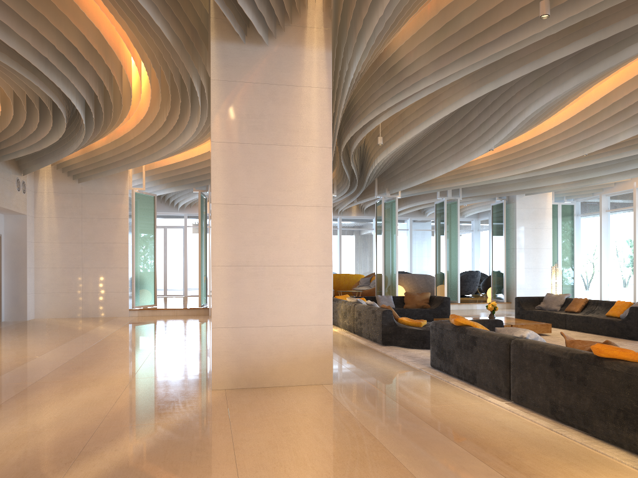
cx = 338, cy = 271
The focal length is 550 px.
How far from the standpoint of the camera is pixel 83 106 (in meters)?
8.52

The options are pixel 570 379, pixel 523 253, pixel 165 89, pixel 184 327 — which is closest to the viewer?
pixel 570 379

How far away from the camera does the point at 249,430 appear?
4146 millimetres

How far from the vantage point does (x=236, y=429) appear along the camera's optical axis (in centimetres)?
418

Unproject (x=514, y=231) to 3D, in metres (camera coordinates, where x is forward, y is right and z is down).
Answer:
(17.08, 5.46, -1.21)

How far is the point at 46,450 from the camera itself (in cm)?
370

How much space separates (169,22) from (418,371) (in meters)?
4.59

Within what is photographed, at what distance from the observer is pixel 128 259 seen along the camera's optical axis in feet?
48.2

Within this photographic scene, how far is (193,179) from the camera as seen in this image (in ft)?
48.6

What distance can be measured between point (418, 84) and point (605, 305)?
647 cm

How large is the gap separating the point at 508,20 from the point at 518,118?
11.2 feet

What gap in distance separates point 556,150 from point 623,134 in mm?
1920

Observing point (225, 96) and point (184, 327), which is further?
point (184, 327)

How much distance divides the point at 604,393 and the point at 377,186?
13.2 meters

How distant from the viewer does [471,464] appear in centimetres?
340

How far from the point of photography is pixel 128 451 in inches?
144

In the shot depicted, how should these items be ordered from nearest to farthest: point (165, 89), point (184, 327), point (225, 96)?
point (225, 96) → point (165, 89) → point (184, 327)

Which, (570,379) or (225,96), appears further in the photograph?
(225,96)

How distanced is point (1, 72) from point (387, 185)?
35.5 ft

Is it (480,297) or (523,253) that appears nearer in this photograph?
(523,253)

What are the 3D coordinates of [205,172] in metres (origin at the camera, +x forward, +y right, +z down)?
(13.95, -3.34, -2.50)

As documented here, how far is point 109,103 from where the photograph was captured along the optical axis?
9.60 meters

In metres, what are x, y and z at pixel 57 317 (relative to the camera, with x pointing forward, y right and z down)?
(14.28, -7.25, 1.20)
